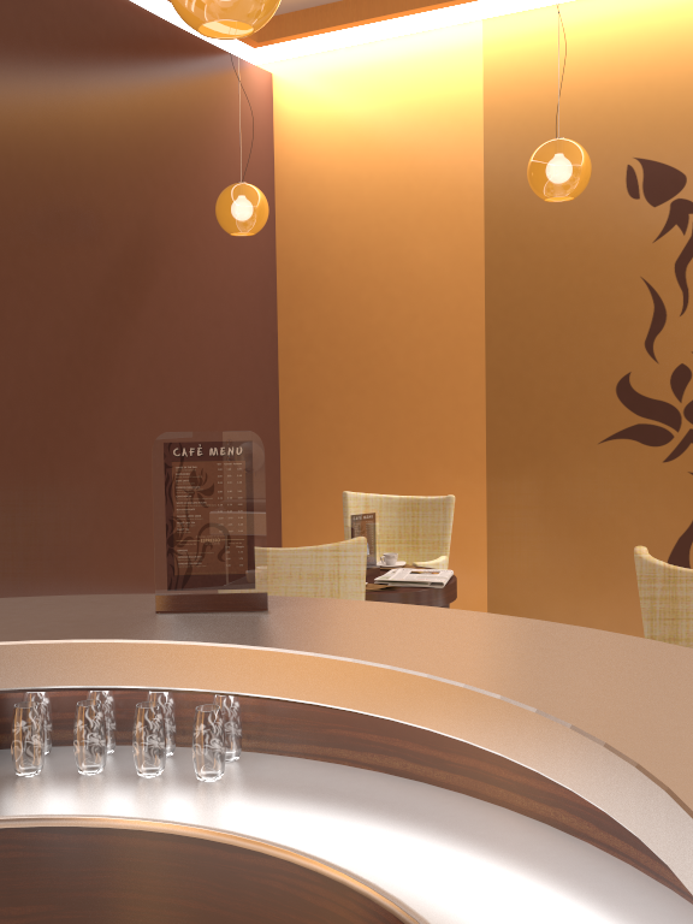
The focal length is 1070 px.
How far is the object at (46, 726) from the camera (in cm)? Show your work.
Edges: (27, 692), (49, 753)
Real size: about 14.0 cm
Apparent size = sqrt((49 - 27)^2 + (753 - 692)^2) = 65 px
Distance = focal length * real size / apparent size = 1070 * 14.0 / 65 = 230.5 cm
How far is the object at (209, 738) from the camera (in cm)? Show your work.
Edges: (209, 703), (208, 781)
Real size: about 15.7 cm
Apparent size = sqrt((209 - 208)^2 + (781 - 703)^2) = 78 px
Distance = focal length * real size / apparent size = 1070 * 15.7 / 78 = 215.4 cm
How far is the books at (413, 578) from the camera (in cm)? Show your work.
Edges: (379, 576), (451, 578)
Real size: about 34.9 cm
Apparent size = sqrt((451 - 379)^2 + (578 - 576)^2) = 72 px
Distance = focal length * real size / apparent size = 1070 * 34.9 / 72 = 518.7 cm
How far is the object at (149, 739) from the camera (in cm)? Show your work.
Edges: (149, 701), (149, 777)
Real size: about 15.6 cm
Apparent size = 777 - 701 = 76 px
Distance = focal length * real size / apparent size = 1070 * 15.6 / 76 = 219.6 cm
